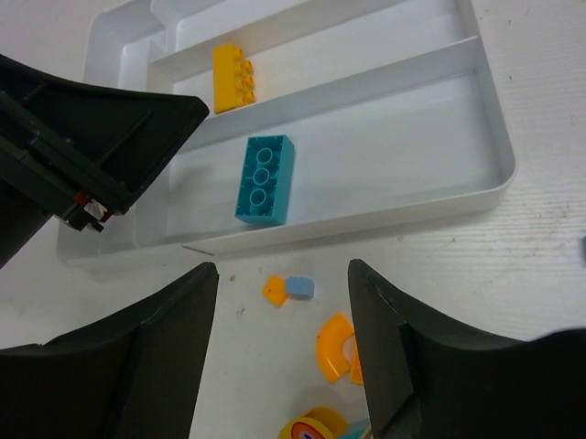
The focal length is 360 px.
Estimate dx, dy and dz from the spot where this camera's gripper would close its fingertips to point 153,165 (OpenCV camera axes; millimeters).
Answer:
(-70, -50, 44)

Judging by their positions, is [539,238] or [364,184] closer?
[539,238]

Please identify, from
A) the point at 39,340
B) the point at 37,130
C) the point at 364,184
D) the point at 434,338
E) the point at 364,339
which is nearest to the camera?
the point at 434,338

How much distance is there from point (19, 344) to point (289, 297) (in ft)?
0.959

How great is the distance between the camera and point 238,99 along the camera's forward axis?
0.282 meters

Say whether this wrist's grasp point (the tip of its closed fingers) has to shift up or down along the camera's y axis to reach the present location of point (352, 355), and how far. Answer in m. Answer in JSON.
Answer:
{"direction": "down", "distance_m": 0.065}

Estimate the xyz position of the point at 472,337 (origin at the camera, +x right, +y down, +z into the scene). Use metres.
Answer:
(0.035, 0.022, 0.070)

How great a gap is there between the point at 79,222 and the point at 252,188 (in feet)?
0.416

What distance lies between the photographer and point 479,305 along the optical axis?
0.212 metres

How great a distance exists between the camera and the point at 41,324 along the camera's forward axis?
1.143 feet

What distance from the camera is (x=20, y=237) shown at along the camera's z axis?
6.89 inches

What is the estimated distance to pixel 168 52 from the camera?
0.356 m

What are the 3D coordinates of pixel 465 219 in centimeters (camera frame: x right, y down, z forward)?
(10.8, -0.2, 22.7)

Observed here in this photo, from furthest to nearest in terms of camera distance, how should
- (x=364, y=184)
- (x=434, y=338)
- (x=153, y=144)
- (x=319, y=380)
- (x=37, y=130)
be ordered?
(x=364, y=184)
(x=319, y=380)
(x=153, y=144)
(x=37, y=130)
(x=434, y=338)

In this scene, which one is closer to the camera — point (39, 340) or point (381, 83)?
point (381, 83)

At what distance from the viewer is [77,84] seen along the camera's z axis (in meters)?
0.168

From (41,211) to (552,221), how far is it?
0.278 metres

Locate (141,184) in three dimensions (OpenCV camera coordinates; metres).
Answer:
(-0.078, -0.019, 0.184)

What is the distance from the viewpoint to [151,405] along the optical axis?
81 millimetres

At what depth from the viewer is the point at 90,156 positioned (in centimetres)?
17.6

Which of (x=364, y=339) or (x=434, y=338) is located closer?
(x=434, y=338)

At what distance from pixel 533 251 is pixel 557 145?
67 mm

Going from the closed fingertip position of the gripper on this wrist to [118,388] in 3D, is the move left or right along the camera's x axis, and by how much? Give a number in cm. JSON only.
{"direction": "left", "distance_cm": 2.8}

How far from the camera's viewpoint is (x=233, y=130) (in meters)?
0.302

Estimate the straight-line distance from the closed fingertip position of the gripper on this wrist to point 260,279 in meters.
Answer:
0.126

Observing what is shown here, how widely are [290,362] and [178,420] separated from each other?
6.12 inches

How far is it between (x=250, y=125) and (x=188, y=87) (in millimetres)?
97
